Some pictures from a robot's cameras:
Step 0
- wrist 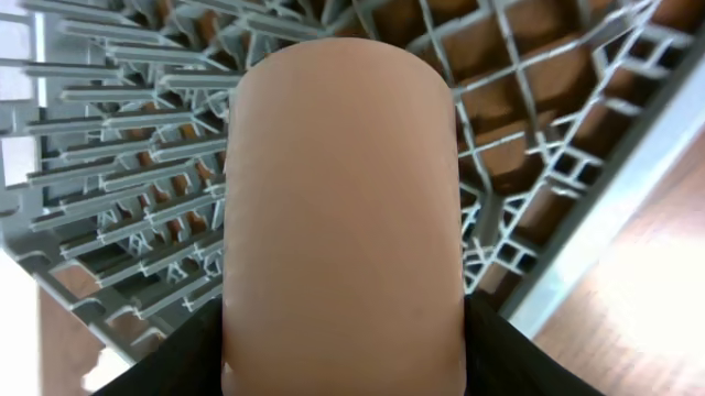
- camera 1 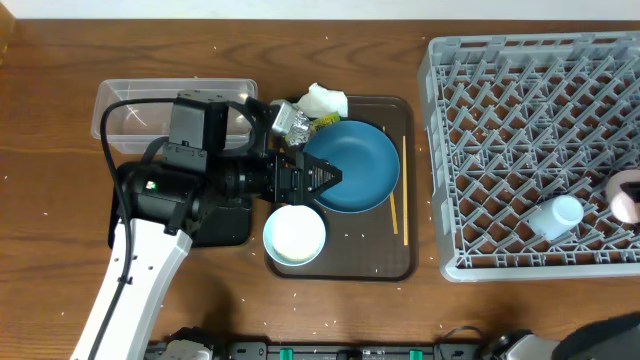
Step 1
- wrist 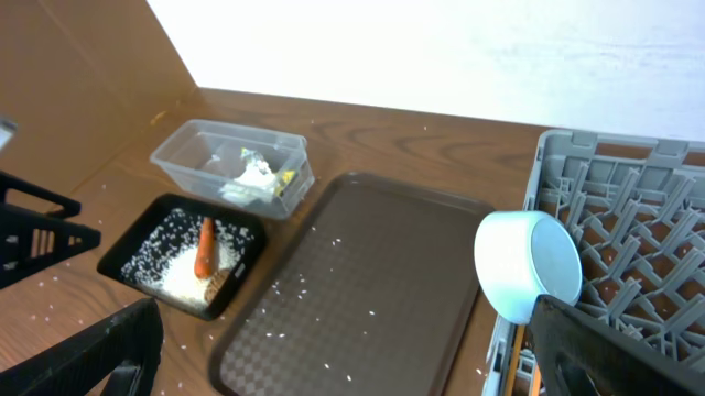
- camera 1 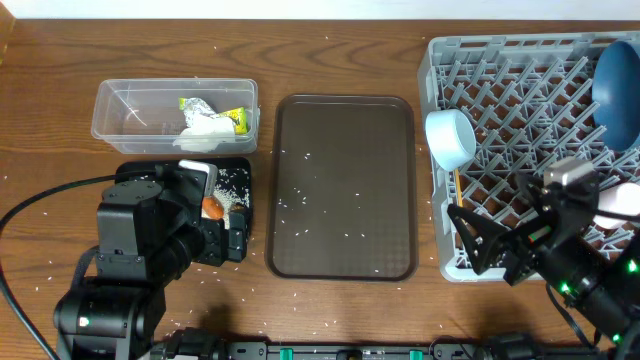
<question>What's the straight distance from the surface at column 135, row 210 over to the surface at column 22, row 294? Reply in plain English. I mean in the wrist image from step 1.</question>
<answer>The distance of the surface at column 135, row 210 from the surface at column 22, row 294 is about 9.5 inches.</answer>
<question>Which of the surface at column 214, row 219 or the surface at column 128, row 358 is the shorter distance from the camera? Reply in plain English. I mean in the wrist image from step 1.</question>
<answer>In the depth comparison of the surface at column 214, row 219 and the surface at column 128, row 358, the closer one is the surface at column 128, row 358.</answer>
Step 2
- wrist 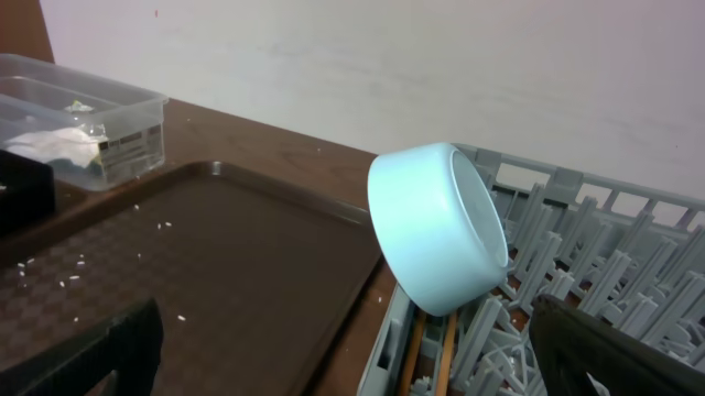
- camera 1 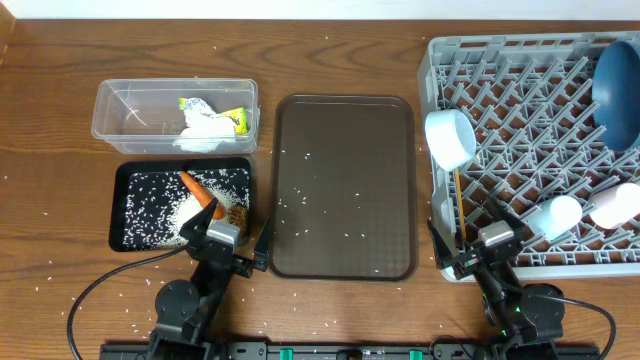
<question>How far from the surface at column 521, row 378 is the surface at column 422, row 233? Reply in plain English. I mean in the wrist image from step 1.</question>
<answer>A string stretched from the surface at column 422, row 233 to the surface at column 521, row 378 would measure 9.2 inches.</answer>
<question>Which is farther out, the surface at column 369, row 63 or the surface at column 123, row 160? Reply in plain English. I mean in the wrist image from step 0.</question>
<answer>Comparing the surface at column 123, row 160 and the surface at column 369, row 63, the more distant object is the surface at column 123, row 160.</answer>
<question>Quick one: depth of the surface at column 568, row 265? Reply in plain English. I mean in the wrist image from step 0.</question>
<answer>The z-distance from the camera to the surface at column 568, row 265 is 8.1 inches.</answer>
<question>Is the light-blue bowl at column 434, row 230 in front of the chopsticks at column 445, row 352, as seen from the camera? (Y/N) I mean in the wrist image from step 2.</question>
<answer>Y.</answer>
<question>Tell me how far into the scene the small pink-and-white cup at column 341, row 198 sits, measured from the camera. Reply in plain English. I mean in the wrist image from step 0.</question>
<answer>The small pink-and-white cup at column 341, row 198 has a depth from the camera of 3.0 inches.</answer>
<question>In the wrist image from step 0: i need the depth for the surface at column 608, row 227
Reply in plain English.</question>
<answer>The range from the camera to the surface at column 608, row 227 is 7.6 inches.</answer>
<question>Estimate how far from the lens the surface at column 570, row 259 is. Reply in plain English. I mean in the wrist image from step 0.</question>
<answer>The depth of the surface at column 570, row 259 is 8.1 inches.</answer>
